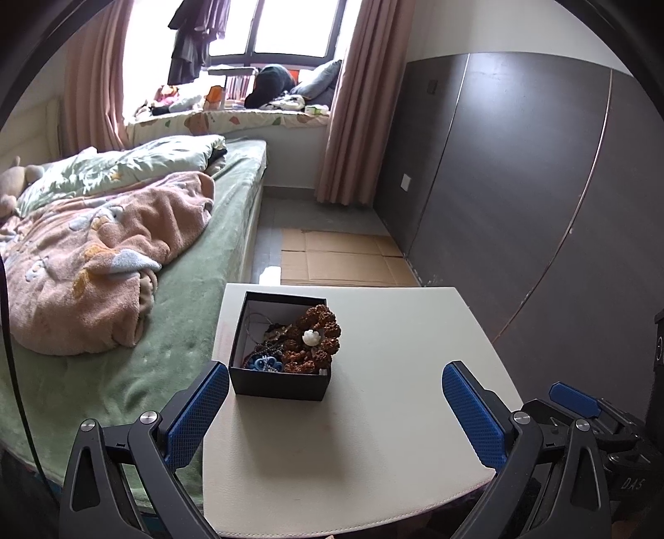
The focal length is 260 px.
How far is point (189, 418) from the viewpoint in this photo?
0.070 metres

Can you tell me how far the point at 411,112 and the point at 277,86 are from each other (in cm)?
104.8

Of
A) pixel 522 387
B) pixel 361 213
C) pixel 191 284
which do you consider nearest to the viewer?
pixel 191 284

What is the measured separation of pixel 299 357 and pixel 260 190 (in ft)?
3.965

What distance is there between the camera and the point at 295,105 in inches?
56.05

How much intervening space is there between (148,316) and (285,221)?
4.230 feet

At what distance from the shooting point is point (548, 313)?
52.9cm

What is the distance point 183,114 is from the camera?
119.9 centimetres

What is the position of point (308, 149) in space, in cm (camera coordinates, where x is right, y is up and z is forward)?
(-17.5, 95.0, 155.0)

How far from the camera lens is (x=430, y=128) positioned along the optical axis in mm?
1067

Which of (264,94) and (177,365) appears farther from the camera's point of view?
(264,94)

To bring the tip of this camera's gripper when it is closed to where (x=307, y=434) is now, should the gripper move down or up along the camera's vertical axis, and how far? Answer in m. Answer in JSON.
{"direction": "down", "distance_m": 0.122}

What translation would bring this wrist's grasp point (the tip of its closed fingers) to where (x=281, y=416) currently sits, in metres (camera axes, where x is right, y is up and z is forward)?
(-0.058, -0.106, 0.123)

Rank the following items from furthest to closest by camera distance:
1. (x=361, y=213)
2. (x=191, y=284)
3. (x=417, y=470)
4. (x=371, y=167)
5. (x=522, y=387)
1. (x=361, y=213)
2. (x=371, y=167)
3. (x=522, y=387)
4. (x=191, y=284)
5. (x=417, y=470)

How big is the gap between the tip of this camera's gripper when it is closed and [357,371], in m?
0.202

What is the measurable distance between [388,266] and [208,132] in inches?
56.86

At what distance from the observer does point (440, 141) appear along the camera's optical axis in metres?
1.003

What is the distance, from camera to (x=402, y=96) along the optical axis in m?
1.297

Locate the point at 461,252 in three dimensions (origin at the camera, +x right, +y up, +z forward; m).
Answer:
(0.511, 0.146, 0.933)

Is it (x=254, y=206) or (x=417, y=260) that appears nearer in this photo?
(x=254, y=206)

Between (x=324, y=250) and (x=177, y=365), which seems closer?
(x=177, y=365)

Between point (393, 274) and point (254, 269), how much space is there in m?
0.673

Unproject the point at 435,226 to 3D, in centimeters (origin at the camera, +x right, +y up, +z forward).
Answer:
(47.3, 29.2, 110.6)

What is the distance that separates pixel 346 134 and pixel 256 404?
157.9 cm

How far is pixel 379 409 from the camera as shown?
0.279 metres

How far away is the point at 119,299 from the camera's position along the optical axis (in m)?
0.258

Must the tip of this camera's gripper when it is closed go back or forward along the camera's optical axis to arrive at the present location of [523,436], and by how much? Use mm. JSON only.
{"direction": "back", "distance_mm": 79}
